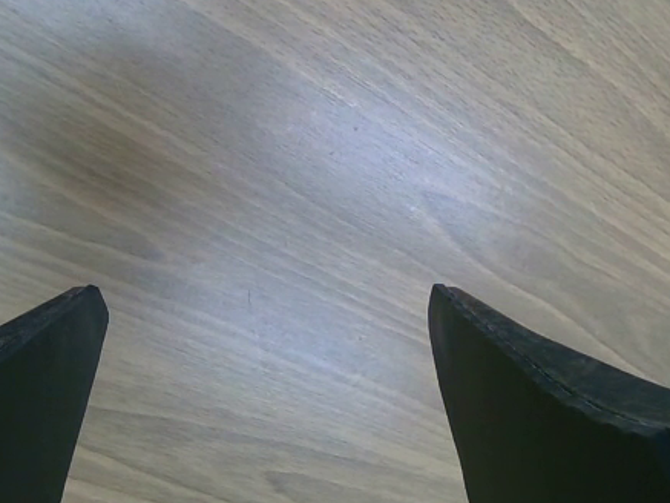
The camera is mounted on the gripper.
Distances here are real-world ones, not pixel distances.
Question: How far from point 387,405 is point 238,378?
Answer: 2.8 inches

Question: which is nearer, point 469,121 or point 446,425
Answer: point 469,121

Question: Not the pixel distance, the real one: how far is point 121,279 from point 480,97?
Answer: 6.1 inches

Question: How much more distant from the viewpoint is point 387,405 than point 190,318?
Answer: 1.8 inches

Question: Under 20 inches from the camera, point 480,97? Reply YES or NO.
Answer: YES

